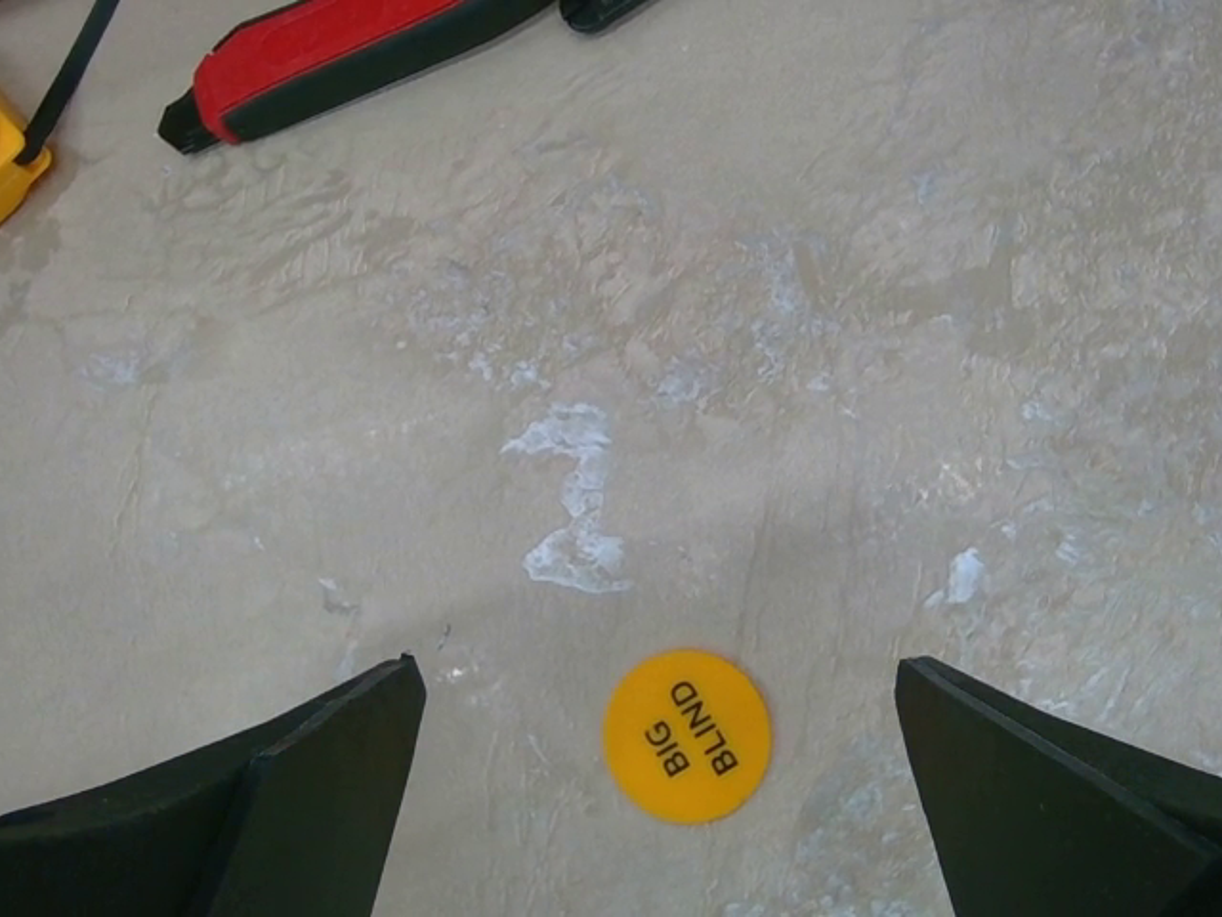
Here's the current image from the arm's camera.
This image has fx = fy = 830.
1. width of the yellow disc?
The yellow disc: about 4.8 cm.
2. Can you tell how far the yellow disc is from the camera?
The depth is 24.1 cm.
